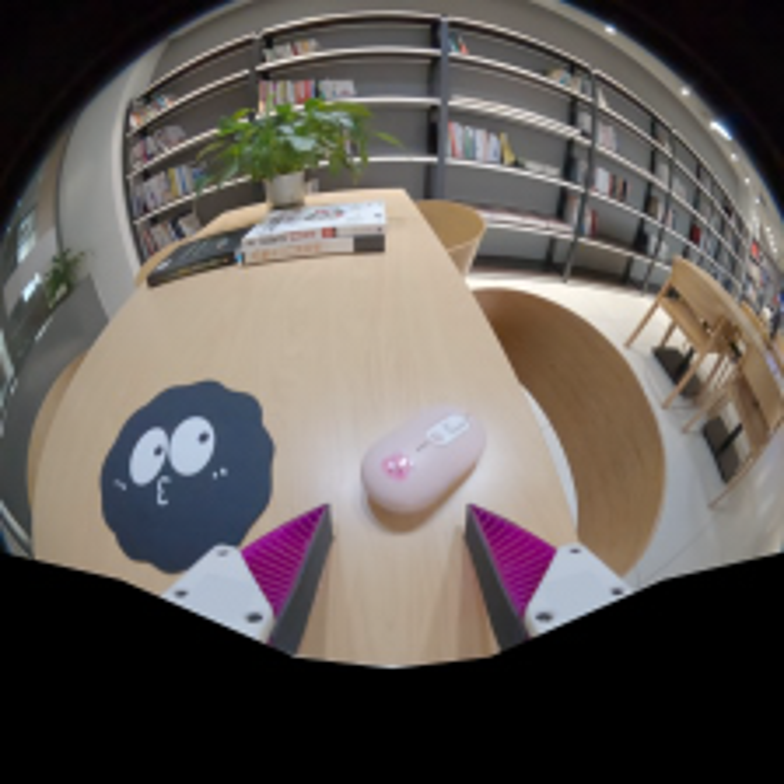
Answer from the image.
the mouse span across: 53 millimeters
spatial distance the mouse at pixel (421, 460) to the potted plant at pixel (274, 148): 658 millimeters
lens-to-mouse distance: 192 millimeters
